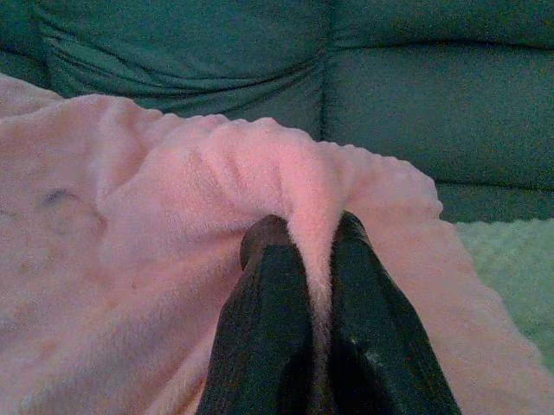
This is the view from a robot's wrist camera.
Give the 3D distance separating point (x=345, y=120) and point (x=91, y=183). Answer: 19.9 inches
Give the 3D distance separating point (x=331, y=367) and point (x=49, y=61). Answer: 27.1 inches
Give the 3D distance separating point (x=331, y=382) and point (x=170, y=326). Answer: 1.6 inches
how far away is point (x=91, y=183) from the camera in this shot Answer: 5.0 inches
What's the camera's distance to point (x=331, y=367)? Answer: 2.5 inches
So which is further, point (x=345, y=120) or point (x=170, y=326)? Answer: point (x=345, y=120)
